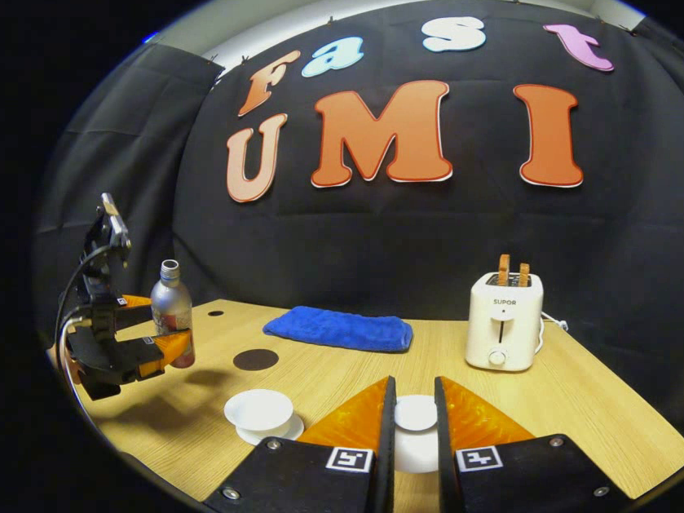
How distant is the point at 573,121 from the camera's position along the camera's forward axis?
1.258 ft

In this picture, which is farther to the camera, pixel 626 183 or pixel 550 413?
pixel 626 183

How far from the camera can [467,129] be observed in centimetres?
54.5

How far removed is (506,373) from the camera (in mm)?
367

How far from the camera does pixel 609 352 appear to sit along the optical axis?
40.8 centimetres

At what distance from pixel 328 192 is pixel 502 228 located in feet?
1.66

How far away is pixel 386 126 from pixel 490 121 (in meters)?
0.29

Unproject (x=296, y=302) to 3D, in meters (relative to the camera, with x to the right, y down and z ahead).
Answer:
(-0.166, 0.182, 0.905)

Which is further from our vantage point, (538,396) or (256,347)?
(256,347)

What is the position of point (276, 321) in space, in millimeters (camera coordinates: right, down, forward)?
(-204, 216, 753)

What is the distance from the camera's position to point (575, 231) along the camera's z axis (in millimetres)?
451

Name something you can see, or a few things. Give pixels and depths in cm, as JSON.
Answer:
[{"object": "dark round coaster", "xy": [255, 360], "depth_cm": 53.9}, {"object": "wooden table", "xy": [589, 405], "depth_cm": 19.4}, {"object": "white teacup lid", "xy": [416, 413], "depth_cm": 10.7}, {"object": "cream toaster", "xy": [505, 320], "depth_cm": 35.7}, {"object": "blue towel", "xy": [338, 329], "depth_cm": 66.7}]

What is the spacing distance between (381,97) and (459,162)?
1.126ft

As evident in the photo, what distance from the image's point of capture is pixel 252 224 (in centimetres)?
94.3

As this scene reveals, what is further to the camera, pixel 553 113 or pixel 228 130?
pixel 228 130

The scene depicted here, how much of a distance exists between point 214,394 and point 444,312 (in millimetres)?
627

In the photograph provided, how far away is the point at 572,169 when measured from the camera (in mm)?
420

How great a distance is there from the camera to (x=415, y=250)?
0.68 meters
